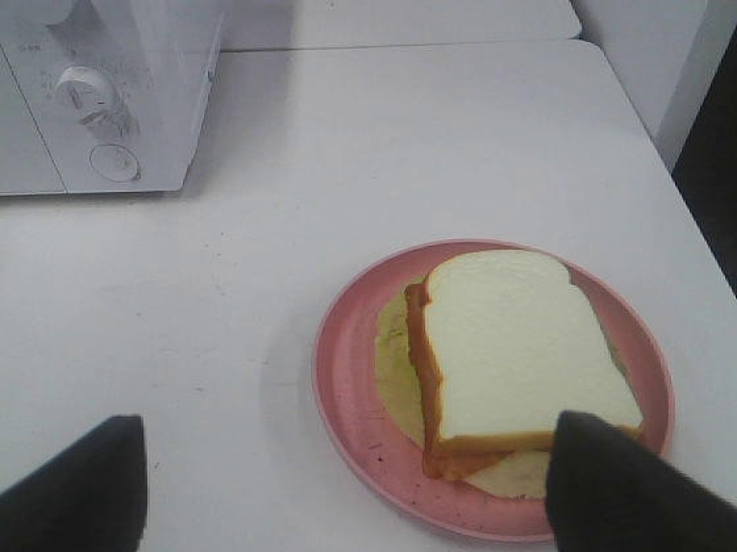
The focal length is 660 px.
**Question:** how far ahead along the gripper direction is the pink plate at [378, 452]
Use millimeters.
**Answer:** 220 millimeters

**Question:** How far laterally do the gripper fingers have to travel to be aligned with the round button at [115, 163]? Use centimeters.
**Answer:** Left 17.0 centimeters

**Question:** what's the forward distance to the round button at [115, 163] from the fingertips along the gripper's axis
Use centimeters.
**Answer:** 41.0 centimeters

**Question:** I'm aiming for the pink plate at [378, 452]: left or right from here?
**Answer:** Right

